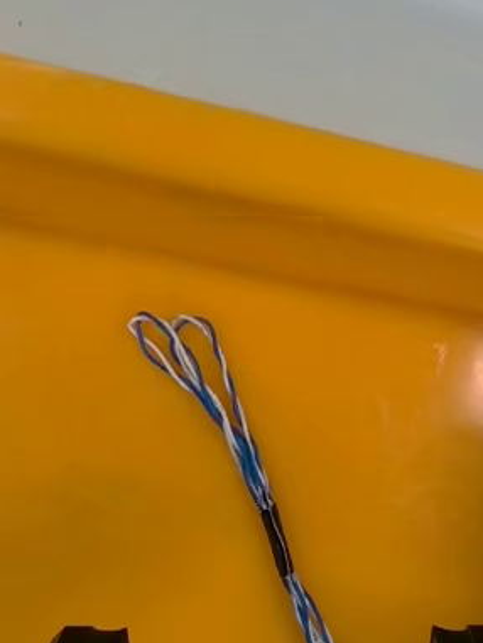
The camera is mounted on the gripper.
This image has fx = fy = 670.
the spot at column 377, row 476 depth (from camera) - 18cm
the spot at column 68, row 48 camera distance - 18cm
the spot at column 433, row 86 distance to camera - 19cm
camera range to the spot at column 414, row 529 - 18cm
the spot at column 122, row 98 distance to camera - 12cm
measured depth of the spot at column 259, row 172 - 12cm
